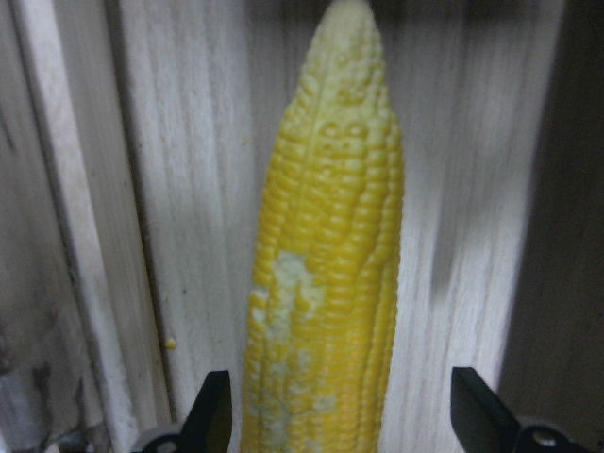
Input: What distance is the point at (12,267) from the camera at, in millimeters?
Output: 91 mm
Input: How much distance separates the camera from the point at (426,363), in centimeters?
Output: 19.4 cm
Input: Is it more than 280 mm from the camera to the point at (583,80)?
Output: no
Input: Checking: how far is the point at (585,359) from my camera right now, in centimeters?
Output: 20.1 cm
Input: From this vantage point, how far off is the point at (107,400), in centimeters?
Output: 13.3 cm
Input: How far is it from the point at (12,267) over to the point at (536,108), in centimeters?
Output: 16.8 cm
